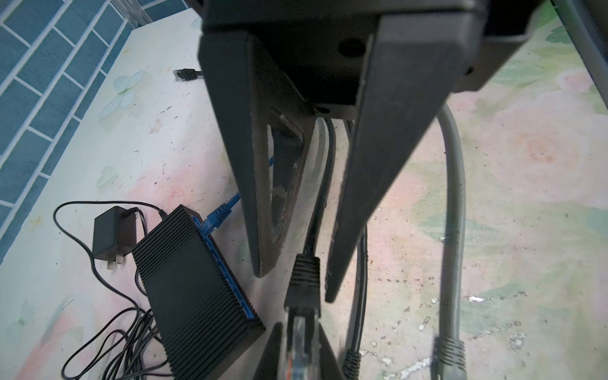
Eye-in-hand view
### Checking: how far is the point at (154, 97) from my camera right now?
14.5 inches

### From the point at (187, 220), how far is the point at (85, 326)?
6.8 inches

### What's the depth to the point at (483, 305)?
5.6 inches

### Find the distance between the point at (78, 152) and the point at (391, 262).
20.8 inches

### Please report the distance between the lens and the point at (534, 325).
5.2 inches

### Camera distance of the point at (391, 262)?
6.6 inches

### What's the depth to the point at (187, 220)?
8.3 inches

